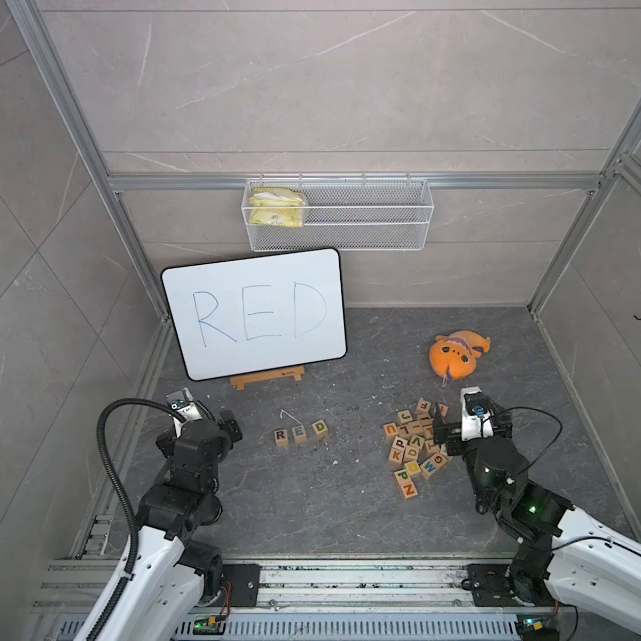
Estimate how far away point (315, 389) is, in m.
1.047
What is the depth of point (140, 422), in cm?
100.5
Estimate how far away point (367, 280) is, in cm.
119.1
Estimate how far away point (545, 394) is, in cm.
103.9
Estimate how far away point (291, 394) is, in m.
1.037
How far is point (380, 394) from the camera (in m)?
1.033
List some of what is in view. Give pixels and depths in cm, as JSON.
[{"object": "wooden block letter K", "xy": [396, 458], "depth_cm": 89.0}, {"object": "white wire mesh basket", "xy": [395, 220], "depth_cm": 90.1}, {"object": "whiteboard with RED text", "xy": [231, 317], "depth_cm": 94.6}, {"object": "orange plush toy", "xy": [454, 356], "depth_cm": 100.9}]
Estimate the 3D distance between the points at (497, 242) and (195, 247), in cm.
84.8
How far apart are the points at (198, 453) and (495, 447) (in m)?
0.441
